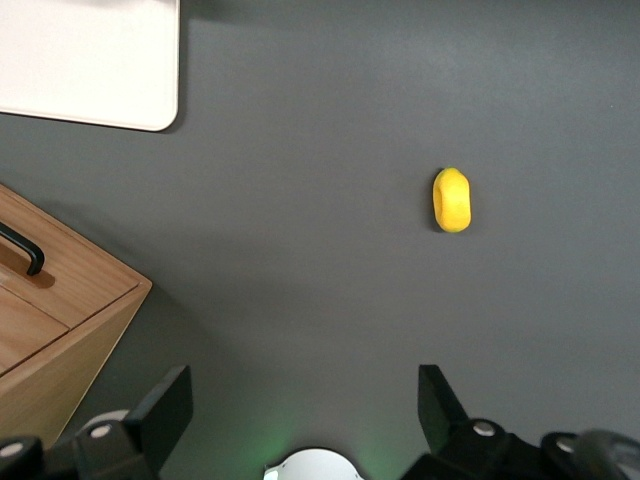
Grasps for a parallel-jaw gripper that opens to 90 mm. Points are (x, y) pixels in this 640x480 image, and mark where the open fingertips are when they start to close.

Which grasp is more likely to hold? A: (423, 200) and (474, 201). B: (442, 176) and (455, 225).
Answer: A

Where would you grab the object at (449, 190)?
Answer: [[426, 201], [471, 197]]

